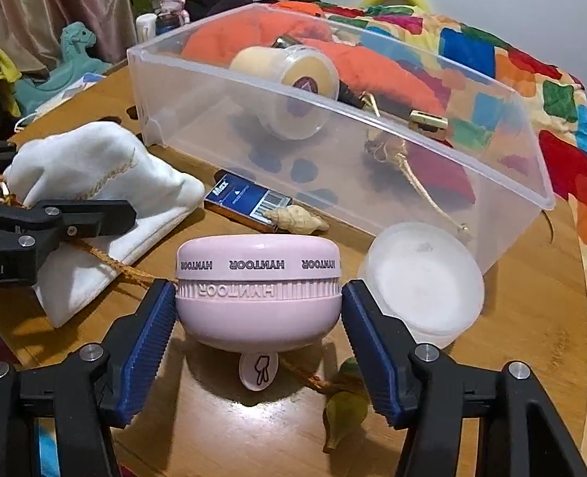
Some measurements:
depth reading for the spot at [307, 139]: 0.166 m
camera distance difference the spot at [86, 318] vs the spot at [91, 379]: 0.079 m
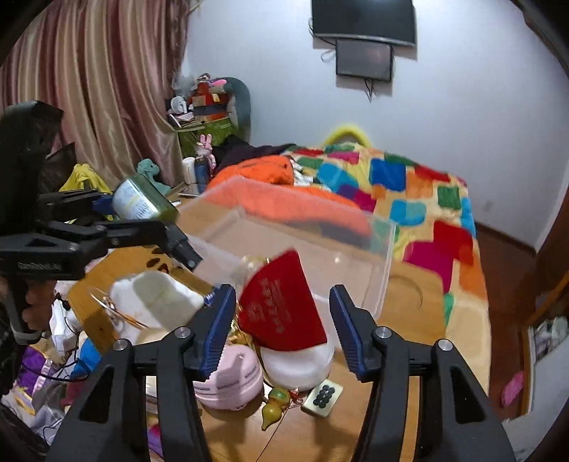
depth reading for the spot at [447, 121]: 1.056 m
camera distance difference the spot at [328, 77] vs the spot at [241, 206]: 0.917 m
